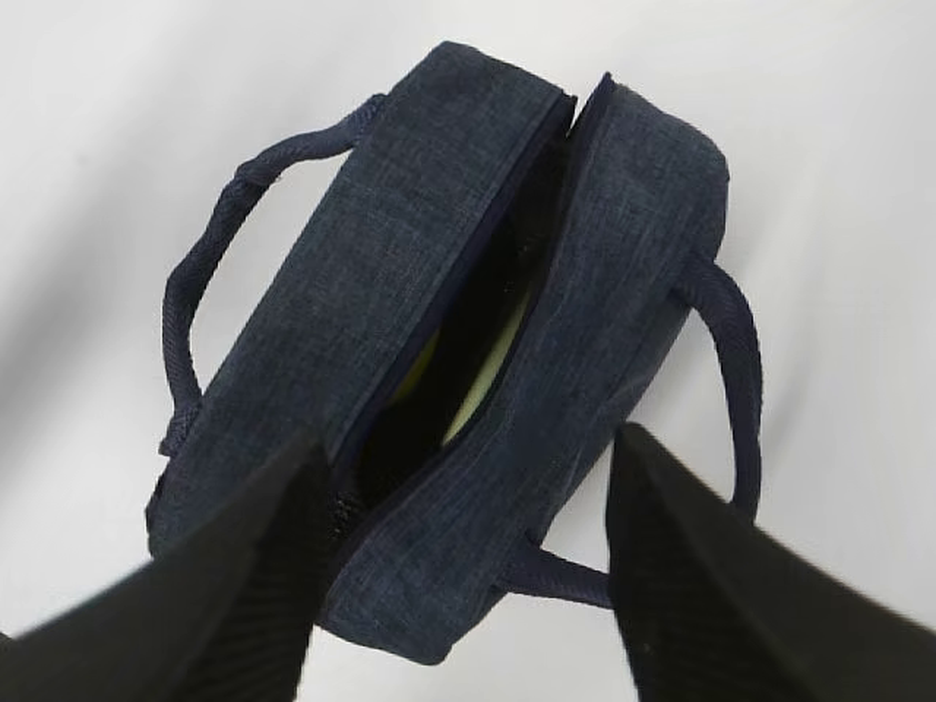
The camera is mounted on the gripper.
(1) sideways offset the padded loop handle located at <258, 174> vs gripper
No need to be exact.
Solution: Best guess: 8 cm left.
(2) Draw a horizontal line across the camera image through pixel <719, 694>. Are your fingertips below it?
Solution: No.
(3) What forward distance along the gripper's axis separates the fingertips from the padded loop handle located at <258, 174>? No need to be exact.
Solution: 21 cm ahead.
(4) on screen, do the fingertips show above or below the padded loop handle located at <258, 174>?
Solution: In the photo, the fingertips are below the padded loop handle located at <258, 174>.
